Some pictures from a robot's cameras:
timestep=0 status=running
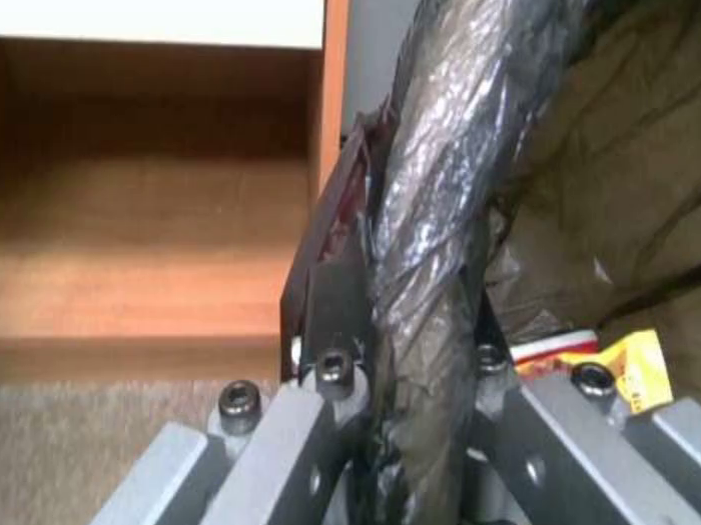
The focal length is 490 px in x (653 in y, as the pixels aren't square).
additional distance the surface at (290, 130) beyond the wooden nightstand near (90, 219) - 118 mm.
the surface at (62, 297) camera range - 446 mm.
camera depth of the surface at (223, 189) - 548 mm.
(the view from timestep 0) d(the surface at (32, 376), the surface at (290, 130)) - 343 mm.
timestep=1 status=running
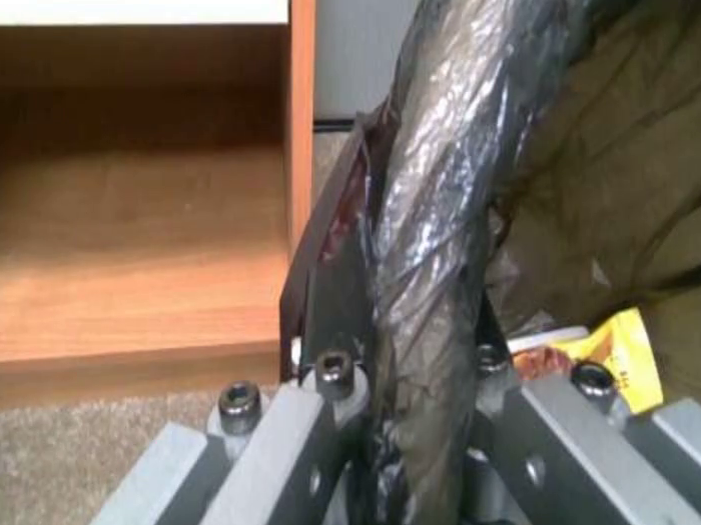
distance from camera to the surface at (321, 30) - 580 mm.
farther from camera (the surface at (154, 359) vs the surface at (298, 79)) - The surface at (154, 359).
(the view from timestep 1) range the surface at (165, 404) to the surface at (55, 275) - 129 mm.
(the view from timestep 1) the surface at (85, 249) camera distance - 447 mm.
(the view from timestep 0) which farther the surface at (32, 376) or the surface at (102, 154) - The surface at (102, 154).
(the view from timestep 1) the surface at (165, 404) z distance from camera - 446 mm.
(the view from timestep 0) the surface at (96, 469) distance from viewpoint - 432 mm.
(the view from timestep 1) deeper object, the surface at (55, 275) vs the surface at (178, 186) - The surface at (178, 186).
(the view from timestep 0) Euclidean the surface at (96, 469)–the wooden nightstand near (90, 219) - 189 mm.
